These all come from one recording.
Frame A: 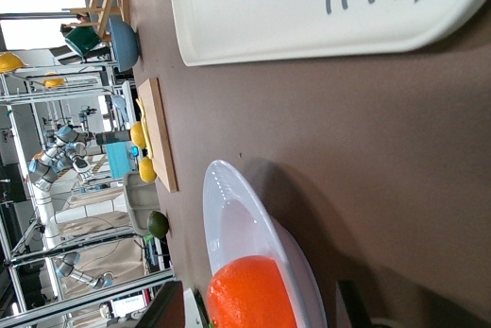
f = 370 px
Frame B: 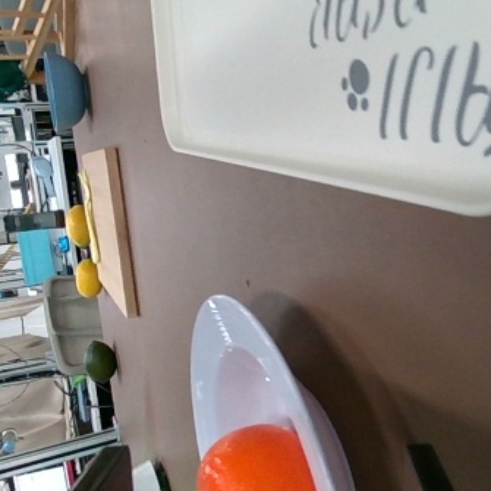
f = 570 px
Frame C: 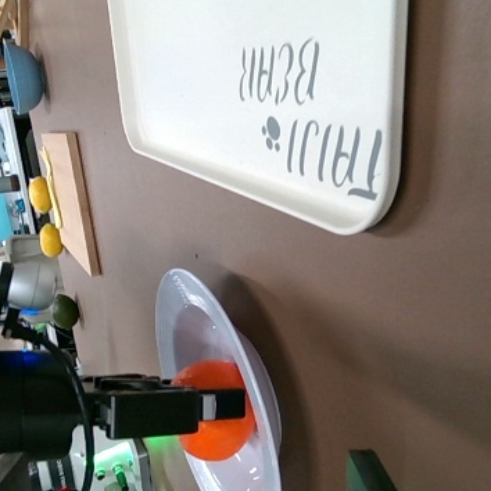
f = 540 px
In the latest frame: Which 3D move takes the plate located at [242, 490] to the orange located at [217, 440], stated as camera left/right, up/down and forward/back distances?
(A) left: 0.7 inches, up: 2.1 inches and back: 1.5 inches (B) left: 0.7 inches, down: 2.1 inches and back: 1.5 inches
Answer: (A)
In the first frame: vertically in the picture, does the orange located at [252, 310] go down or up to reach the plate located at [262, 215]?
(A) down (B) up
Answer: (B)
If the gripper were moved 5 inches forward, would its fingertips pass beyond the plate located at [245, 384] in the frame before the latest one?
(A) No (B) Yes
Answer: (A)
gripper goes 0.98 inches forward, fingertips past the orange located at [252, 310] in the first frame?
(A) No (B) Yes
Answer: (A)
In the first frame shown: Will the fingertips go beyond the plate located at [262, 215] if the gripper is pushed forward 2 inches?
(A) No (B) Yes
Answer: (B)
